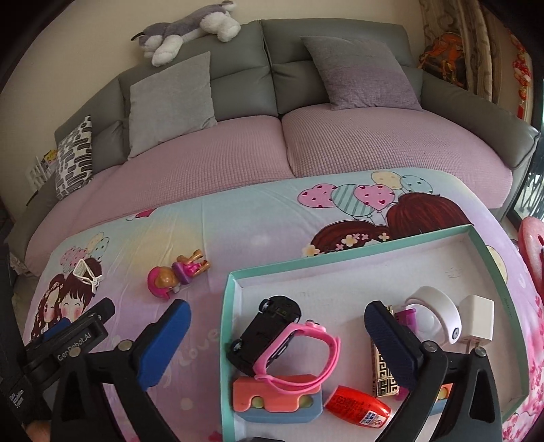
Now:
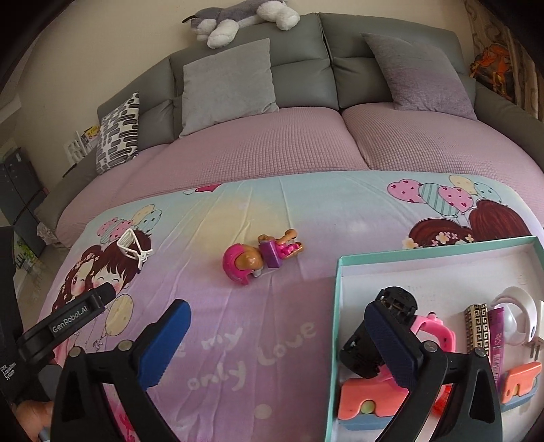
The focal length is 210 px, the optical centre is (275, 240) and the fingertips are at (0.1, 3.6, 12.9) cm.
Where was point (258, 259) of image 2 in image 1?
[171, 278]
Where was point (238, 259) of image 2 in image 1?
[156, 280]
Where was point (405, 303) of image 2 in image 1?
[287, 311]
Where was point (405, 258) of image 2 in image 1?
[301, 267]
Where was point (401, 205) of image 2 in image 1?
[308, 212]
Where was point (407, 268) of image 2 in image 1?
[304, 275]
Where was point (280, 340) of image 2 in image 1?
[193, 345]
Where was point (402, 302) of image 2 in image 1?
[285, 310]
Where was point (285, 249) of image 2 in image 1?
[190, 268]
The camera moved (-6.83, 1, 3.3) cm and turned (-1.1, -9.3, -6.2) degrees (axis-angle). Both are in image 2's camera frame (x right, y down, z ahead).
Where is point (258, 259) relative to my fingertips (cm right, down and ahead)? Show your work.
In image 1: (171, 278)
Lens distortion: too large to triangulate
Depth by eye ≈ 19.4 cm
Right of the camera = (x − centre x) × depth / focal length = (258 − 275) × 19.4 / 210 = -1.6 cm
Down from the camera = (y − centre y) × depth / focal length = (259 − 240) × 19.4 / 210 = 1.8 cm
From the fingertips = (right, down, depth) − fingertips = (-1.6, 1.8, 19.4) − (0.1, 3.6, 12.9) = (-1.7, -1.8, 6.5) cm
Between the fingers? no
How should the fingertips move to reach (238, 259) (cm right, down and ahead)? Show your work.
In image 1: (156, 280)
Lens distortion: too large to triangulate
Depth by eye ≈ 19.1 cm
Right of the camera = (x − centre x) × depth / focal length = (238 − 275) × 19.1 / 210 = -3.4 cm
Down from the camera = (y − centre y) × depth / focal length = (259 − 240) × 19.1 / 210 = 1.7 cm
From the fingertips = (right, down, depth) − fingertips = (-3.4, 1.7, 19.1) − (0.1, 3.6, 12.9) = (-3.5, -1.9, 6.2) cm
Between the fingers? no
